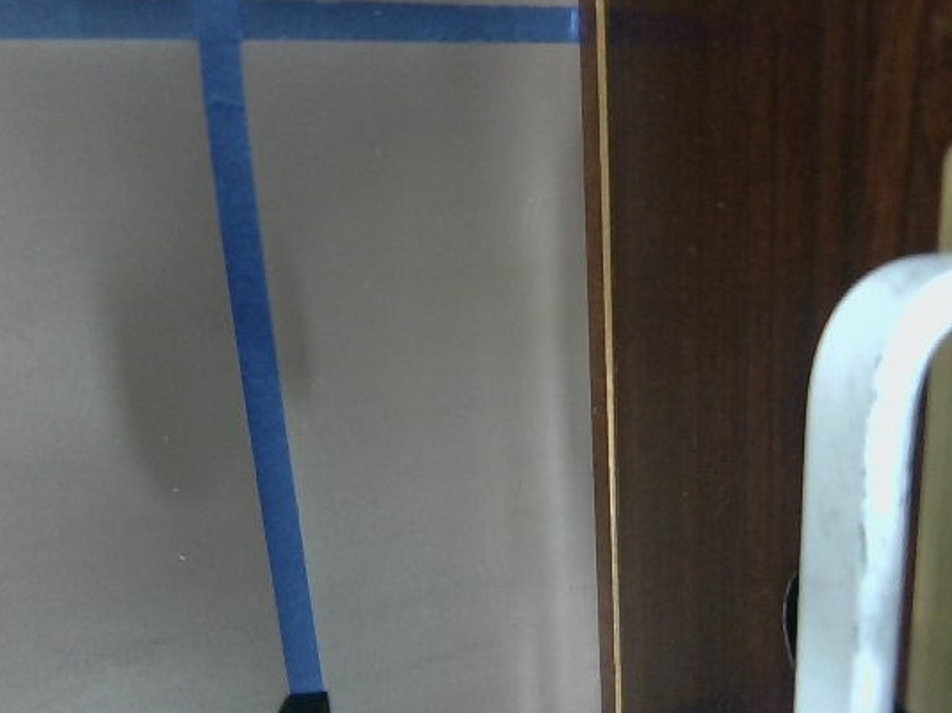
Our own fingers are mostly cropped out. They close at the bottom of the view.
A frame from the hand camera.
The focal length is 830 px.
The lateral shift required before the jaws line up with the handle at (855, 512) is 0.038 m to the right.
